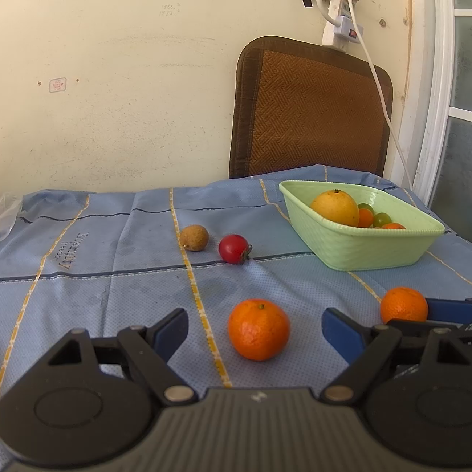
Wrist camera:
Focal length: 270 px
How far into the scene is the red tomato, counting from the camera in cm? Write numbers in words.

twenty-five centimetres

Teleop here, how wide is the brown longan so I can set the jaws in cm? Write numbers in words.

three centimetres

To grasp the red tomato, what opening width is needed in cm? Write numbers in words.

three centimetres

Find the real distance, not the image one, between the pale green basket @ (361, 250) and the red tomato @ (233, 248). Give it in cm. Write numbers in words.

twelve centimetres

